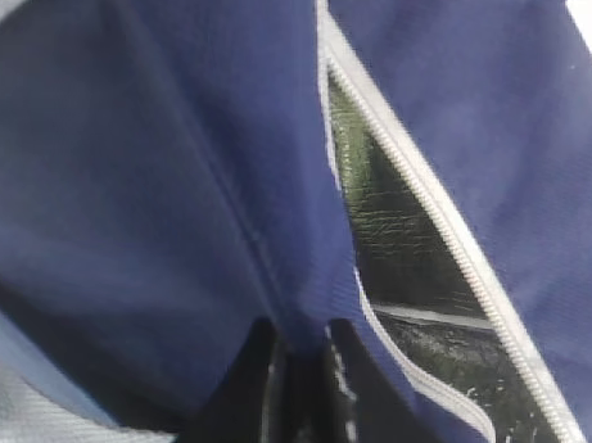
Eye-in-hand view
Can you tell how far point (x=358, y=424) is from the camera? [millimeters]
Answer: Estimated at 83 mm.
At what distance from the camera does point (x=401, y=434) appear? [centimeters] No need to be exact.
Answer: Estimated at 8 cm.
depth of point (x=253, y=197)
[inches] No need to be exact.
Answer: Maybe 4 in.
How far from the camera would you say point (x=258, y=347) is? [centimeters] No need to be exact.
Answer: Its depth is about 10 cm.
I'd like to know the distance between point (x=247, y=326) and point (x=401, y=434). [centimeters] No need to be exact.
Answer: I get 4 cm.
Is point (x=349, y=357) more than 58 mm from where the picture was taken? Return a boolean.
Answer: true
